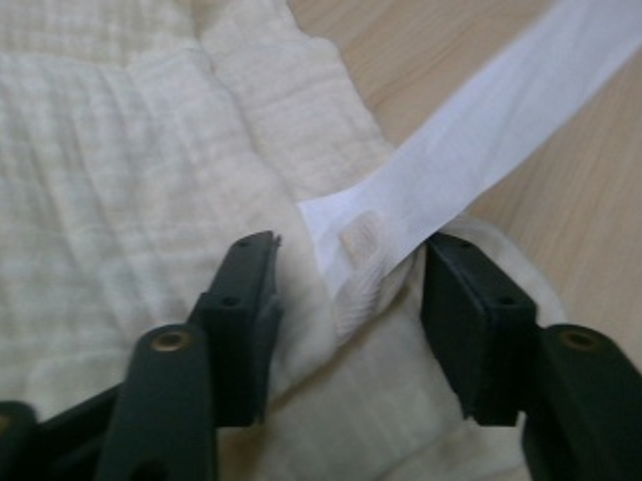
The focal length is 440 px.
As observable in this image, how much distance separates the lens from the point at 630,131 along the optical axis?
0.154 meters

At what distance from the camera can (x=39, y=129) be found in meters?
0.130

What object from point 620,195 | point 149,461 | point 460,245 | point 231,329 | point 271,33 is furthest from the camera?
point 271,33

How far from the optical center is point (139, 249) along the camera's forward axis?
0.115m

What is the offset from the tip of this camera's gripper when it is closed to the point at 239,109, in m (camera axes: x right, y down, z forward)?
(-0.034, -0.050, 0.030)

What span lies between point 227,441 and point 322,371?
25 millimetres

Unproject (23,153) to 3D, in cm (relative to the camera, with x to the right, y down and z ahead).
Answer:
(-8.9, -2.6, 12.6)

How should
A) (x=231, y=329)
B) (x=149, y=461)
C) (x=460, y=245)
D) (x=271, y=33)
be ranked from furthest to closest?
(x=271, y=33), (x=460, y=245), (x=231, y=329), (x=149, y=461)

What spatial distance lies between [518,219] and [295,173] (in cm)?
6.8

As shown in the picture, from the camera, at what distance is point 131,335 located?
91 mm

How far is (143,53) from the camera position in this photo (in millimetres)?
150

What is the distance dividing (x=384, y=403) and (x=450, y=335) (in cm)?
2.3

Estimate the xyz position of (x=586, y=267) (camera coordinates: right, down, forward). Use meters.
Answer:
(0.076, 0.008, 0.126)

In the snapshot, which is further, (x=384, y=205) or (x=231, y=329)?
(x=384, y=205)

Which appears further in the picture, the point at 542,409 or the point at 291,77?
the point at 291,77

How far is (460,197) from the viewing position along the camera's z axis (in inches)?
4.16

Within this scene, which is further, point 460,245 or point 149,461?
point 460,245

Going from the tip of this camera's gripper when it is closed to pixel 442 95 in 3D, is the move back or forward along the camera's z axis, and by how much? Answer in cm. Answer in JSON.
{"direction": "forward", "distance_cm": 4.1}

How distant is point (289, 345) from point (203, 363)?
1.10 inches

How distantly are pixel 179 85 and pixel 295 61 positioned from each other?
42 millimetres

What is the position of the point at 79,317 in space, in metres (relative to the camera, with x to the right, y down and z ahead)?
(-0.060, 0.019, 0.105)

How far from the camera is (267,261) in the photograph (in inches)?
3.40

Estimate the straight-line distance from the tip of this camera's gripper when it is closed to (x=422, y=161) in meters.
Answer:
0.033

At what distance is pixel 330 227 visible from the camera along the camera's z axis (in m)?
0.101

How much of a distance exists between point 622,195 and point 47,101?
187 mm

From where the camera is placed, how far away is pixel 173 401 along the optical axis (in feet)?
0.183

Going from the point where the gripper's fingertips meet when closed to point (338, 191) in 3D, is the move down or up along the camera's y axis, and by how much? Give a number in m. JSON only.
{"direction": "up", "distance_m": 0.019}
